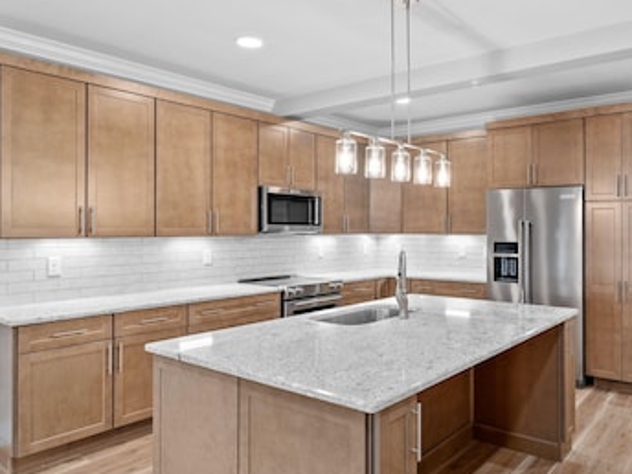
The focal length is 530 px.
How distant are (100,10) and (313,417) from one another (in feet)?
8.74

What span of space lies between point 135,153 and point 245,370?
2.56 meters

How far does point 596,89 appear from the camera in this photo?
4.44m

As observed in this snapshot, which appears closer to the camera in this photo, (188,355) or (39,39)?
(188,355)

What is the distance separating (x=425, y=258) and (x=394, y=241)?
51 cm

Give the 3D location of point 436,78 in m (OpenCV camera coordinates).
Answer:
(0.91, -1.18, 3.90)

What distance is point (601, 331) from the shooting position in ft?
14.1

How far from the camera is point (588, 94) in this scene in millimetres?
4610

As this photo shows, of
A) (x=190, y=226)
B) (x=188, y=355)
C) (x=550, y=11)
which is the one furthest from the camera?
(x=190, y=226)

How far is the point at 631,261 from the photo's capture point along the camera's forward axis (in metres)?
4.14

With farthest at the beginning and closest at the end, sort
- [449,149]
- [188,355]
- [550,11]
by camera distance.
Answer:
1. [449,149]
2. [550,11]
3. [188,355]

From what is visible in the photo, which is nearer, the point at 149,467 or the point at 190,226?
the point at 149,467

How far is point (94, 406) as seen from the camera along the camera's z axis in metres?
3.48

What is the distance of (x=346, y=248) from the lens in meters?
6.20

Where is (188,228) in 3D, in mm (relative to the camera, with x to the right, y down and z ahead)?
(-968, -60, 4311)

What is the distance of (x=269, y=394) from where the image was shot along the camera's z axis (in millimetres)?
1890

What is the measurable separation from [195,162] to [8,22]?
4.74 feet

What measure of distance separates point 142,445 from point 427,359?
94.3 inches

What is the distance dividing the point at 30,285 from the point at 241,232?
1591 millimetres

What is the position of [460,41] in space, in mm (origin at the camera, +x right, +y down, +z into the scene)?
(949, -1269, 3400)

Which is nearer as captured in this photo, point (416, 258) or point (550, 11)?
point (550, 11)

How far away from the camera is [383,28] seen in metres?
3.28

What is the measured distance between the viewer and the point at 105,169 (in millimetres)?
3849
